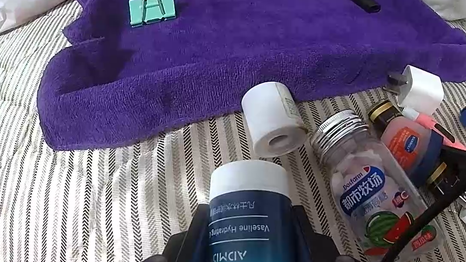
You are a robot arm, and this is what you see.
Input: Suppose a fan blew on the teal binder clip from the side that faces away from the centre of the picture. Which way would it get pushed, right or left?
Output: Right
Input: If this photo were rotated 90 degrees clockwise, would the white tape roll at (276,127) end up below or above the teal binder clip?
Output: Below
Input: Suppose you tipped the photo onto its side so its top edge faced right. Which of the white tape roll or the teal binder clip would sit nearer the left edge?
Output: The white tape roll
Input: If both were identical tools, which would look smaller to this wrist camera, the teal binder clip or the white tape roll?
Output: The teal binder clip
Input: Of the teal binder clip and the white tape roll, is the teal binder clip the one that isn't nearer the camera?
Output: Yes
